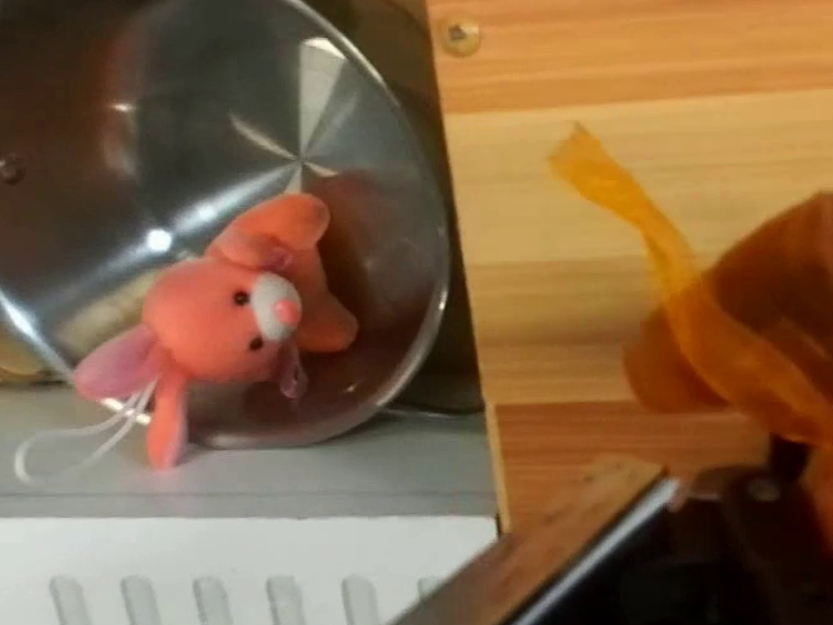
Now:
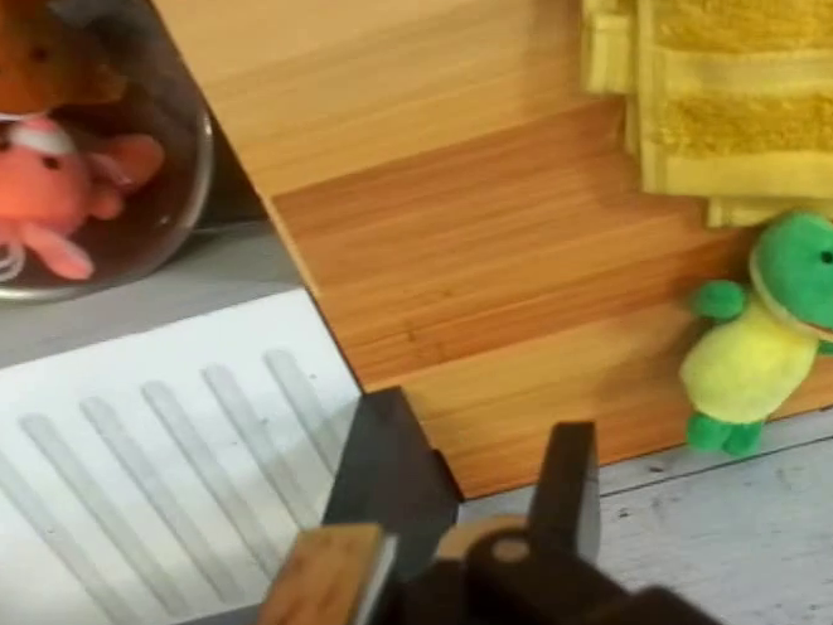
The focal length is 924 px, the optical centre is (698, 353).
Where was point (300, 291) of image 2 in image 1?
[485, 521]
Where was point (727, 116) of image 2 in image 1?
out of view
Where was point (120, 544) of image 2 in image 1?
out of view
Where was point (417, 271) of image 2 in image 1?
hidden
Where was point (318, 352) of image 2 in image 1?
hidden
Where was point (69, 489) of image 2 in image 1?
out of view
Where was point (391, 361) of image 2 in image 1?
out of view
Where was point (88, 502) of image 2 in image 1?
out of view
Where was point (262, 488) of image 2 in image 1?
out of view
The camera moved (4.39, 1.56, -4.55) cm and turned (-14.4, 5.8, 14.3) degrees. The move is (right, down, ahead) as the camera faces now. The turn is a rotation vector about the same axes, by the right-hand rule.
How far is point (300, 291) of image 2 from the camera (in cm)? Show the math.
In image 1: (485, 521)
Lens distortion: small
Corrected for the turn = (485, 521) rotated by (14.4, -5.8, -14.3) degrees = (410, 350)
Shift in x = 410 - 300 = 110 px
Pixels from centre = 410 - 698 = -288 px
Depth = (focal length · move right - pixels from centre · move ahead) / shift = (924 · 4.39 - (-288) · (-4.55)) / 110 = (4056.36 - 1310.4) / 110 = 2745.96 / 110 = 25.0 cm
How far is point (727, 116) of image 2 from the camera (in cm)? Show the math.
In image 1: out of view, so can't triangulate
Estimated depth ≈ 21.6 cm
